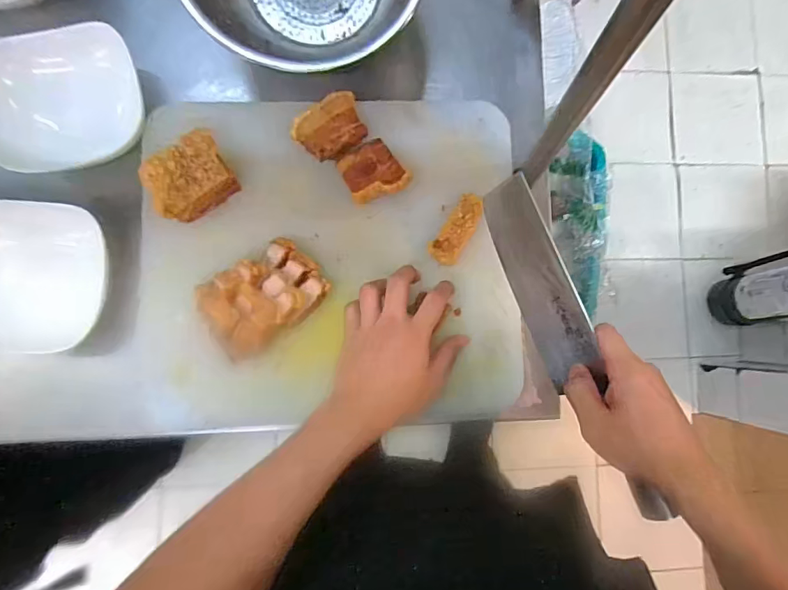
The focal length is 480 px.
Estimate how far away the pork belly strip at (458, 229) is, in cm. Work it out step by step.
Opposite edges: (480, 196), (437, 262)
Physical size: about 8.4 cm
Size in pixels = sqrt((480 - 437)^2 + (262 - 196)^2) = 79 px
Distance = focal length * physical size / size in pixels = 480 * 8.4 / 79 = 51.0 cm
